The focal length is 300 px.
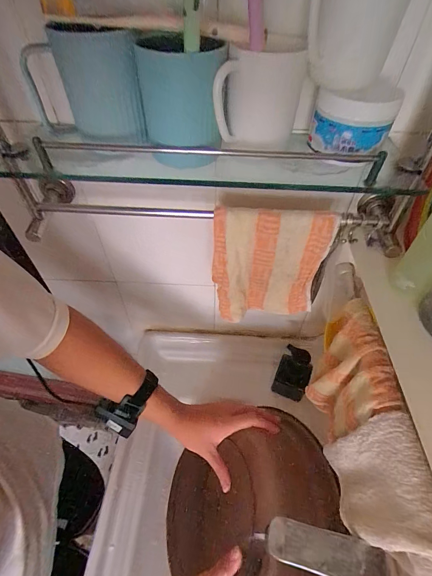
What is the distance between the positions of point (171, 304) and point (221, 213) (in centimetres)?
32.4

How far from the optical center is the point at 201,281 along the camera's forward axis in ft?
1.937

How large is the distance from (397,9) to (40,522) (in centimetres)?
74.2

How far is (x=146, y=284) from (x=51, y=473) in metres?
0.359

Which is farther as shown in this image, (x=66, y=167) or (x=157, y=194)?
(x=157, y=194)

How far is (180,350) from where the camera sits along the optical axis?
70.9cm

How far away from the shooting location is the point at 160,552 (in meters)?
0.523

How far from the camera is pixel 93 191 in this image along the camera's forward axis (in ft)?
1.474

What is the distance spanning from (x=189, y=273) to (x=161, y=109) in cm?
32.1

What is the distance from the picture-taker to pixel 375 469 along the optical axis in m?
0.326

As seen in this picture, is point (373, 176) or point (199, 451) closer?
point (373, 176)

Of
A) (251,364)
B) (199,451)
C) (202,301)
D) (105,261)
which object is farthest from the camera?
(251,364)

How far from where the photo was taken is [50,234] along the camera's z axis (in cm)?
52.0

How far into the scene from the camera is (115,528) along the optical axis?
490mm

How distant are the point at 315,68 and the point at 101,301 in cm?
56.2

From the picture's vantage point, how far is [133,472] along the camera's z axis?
536mm

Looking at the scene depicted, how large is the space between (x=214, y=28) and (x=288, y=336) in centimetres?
58.3

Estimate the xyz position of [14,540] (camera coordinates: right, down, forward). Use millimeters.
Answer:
(-256, 320, 379)

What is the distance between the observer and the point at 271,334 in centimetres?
69.6

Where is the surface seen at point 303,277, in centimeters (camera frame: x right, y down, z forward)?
(12.9, -1.6, 44.2)

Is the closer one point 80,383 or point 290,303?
point 80,383

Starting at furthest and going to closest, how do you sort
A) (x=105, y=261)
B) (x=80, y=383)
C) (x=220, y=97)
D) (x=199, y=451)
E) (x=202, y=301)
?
(x=202, y=301), (x=105, y=261), (x=199, y=451), (x=80, y=383), (x=220, y=97)

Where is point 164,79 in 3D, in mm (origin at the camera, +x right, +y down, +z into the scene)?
(-45, -182, 261)
